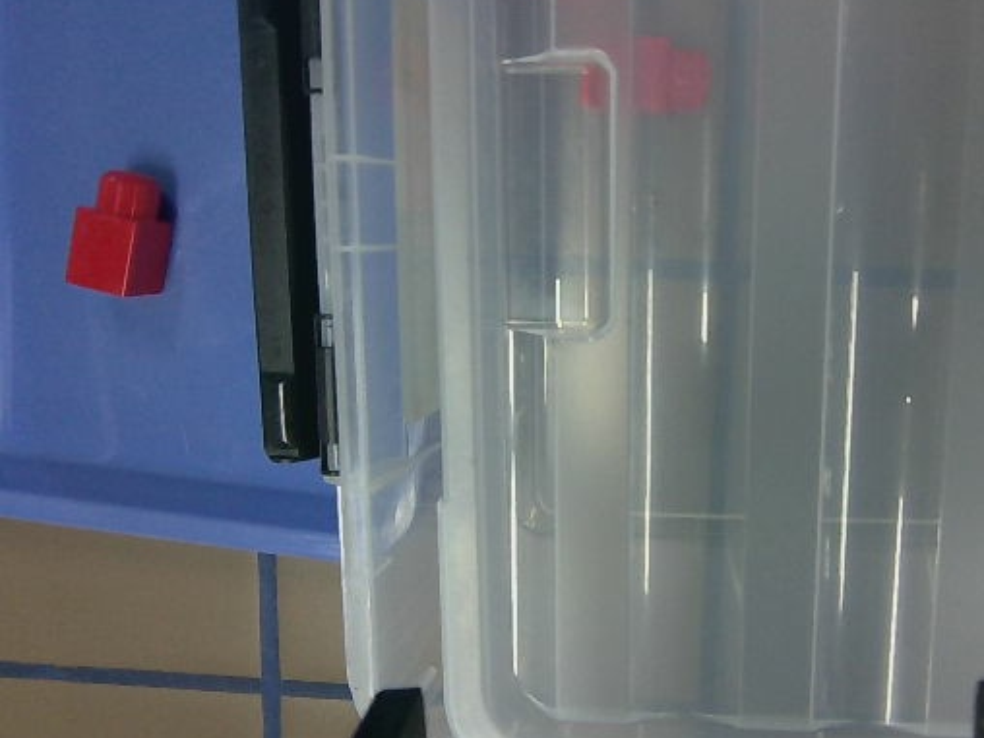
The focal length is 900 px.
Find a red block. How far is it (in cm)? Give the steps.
Position in the image: (123, 241)
Opposite edges: (112, 292), (132, 174)
Size in pixels = √((132 − 112)² + (292 − 174)²) = 120 px
Actual size ≈ 5.8 cm
Distance from the camera = focal length × actual size / size in pixels = 900 × 5.8 / 120 = 43.5 cm
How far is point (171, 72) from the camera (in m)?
0.442
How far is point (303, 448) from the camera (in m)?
0.314
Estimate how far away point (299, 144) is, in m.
0.298
